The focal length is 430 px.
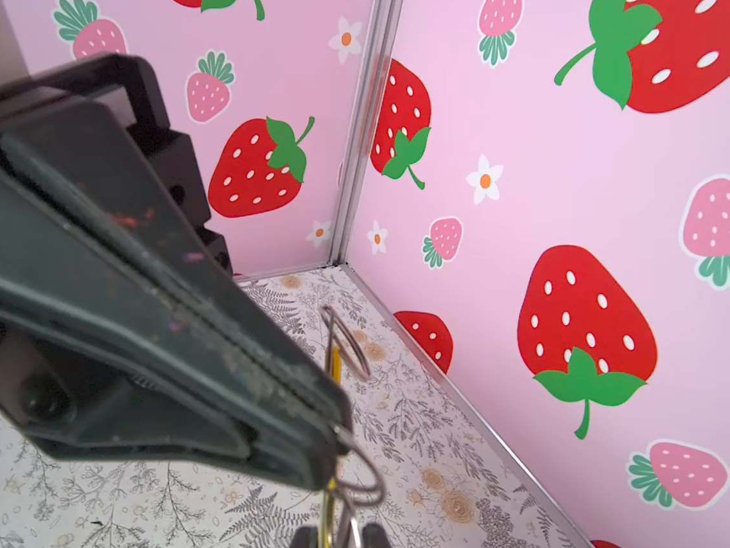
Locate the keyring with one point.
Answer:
(335, 362)

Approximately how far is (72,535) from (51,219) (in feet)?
1.59

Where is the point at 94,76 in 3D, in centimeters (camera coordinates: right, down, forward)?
(-6.9, -4.7, 11.0)

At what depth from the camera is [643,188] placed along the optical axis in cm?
48.0

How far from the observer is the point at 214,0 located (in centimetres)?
60.9

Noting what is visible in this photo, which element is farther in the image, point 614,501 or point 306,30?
point 306,30

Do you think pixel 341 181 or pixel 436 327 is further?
pixel 341 181

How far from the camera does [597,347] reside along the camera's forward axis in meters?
0.53

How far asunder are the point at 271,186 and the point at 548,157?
469 mm

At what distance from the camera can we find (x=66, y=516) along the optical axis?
0.41 meters

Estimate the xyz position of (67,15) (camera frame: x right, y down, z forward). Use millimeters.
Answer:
(-366, -294, 528)

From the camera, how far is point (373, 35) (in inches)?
29.52

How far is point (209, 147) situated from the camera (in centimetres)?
70.3

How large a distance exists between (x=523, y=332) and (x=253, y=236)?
51.2 cm

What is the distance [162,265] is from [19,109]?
0.153 ft

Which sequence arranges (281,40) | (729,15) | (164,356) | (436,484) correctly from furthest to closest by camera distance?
1. (281,40)
2. (436,484)
3. (729,15)
4. (164,356)

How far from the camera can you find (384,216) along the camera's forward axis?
0.83 m

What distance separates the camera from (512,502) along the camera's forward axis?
0.55 metres
